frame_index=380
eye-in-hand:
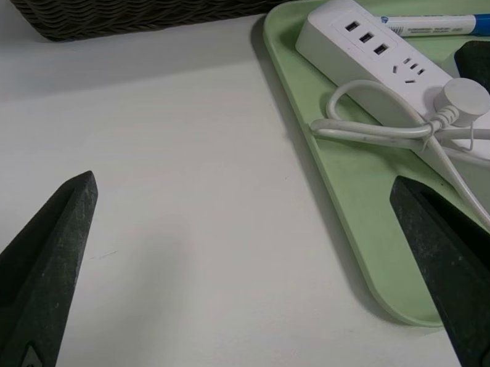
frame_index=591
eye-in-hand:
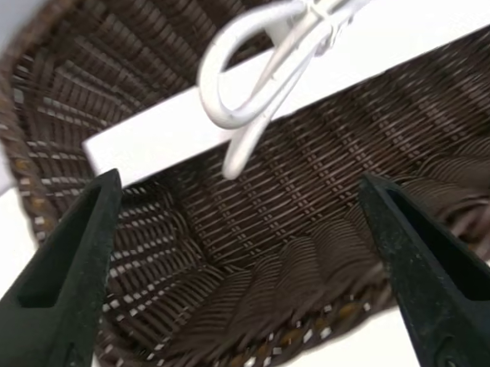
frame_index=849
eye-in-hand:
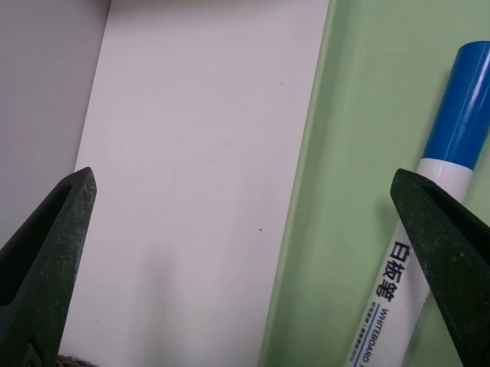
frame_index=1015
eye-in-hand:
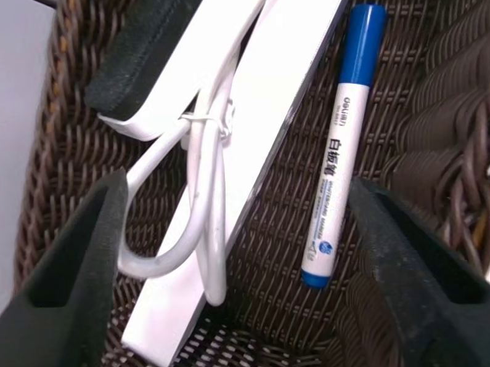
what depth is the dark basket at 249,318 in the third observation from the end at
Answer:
About 15.9 centimetres
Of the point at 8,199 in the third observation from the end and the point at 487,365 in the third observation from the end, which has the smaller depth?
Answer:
The point at 487,365 in the third observation from the end
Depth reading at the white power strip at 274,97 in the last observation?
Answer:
About 18.0 centimetres
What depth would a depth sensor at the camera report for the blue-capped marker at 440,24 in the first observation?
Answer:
About 34.6 centimetres
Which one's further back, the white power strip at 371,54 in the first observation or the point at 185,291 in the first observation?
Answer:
The white power strip at 371,54 in the first observation
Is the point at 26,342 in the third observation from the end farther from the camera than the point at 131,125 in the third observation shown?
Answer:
No
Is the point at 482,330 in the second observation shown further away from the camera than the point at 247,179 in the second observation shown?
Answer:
No
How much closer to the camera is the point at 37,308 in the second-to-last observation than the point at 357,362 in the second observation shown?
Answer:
15.0 centimetres
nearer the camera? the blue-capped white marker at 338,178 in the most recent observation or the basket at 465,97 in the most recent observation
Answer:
The basket
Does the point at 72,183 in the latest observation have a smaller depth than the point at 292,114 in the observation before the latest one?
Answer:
No
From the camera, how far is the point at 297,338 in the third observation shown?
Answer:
About 14.7 centimetres
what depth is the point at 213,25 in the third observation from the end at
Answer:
About 24.1 centimetres
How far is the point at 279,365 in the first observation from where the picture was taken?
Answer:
About 22.0 centimetres
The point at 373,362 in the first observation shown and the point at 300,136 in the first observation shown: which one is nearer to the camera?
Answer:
The point at 373,362 in the first observation shown
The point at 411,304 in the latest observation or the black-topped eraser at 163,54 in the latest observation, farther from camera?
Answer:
The black-topped eraser at 163,54 in the latest observation
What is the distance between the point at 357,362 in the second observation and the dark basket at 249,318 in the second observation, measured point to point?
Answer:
About 10.0 centimetres
